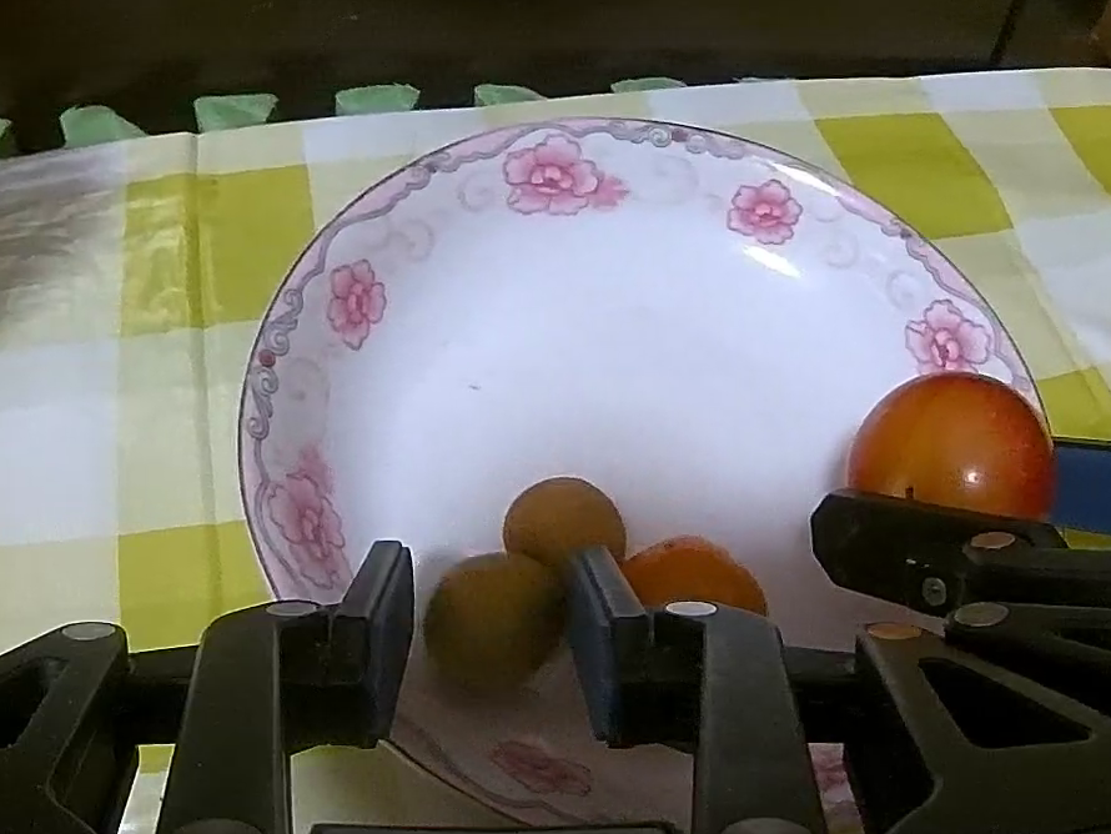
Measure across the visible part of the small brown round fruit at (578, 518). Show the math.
True size ≈ 2.3 cm
Edges: (503, 530), (619, 512)
Size in pixels = √((619 - 503)² + (530 - 512)²) = 117 px
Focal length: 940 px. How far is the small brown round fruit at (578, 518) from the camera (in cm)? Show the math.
Depth = focal length × true size / size in pixels = 940 × 2.3 / 117 = 18.5 cm
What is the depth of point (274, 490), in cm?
17.4
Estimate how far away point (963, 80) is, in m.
0.315
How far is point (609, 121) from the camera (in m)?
0.243
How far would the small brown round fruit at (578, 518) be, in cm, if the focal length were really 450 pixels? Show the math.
Depth = focal length × true size / size in pixels = 450 × 2.3 / 117 = 8.8 cm
